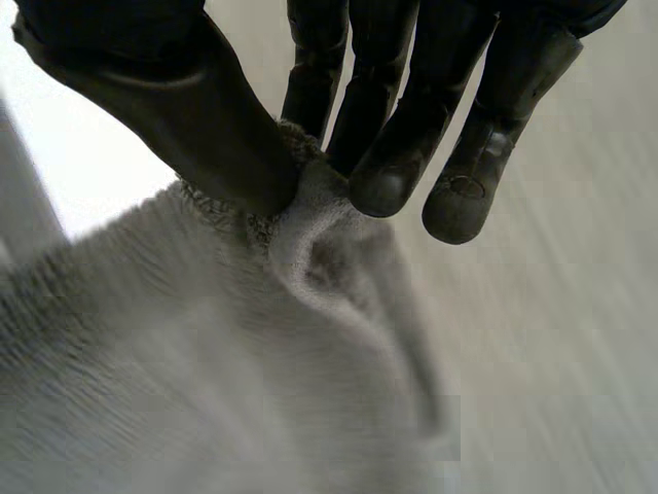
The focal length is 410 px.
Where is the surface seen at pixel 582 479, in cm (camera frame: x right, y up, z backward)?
(35.9, -32.9, -56.1)

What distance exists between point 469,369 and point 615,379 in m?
0.18

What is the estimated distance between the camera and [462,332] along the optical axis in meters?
0.59

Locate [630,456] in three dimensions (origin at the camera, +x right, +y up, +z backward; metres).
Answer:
(0.406, -0.283, -0.534)

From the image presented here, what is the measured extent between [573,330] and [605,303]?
0.174 ft

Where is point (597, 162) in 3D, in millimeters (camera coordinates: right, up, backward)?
(335, 100, -493)

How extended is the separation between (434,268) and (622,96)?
0.31 m

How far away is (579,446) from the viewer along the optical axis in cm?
55.5

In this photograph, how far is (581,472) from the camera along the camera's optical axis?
56.0cm

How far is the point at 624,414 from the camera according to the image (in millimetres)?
528

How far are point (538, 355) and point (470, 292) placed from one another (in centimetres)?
12.4

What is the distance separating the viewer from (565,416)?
55.5cm

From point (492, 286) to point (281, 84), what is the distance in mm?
433

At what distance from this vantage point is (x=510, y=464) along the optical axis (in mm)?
594

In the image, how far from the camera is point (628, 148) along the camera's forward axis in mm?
480

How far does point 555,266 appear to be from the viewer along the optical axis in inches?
20.84

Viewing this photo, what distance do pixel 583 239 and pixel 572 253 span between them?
2.2 cm

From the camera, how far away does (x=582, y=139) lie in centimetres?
49.5
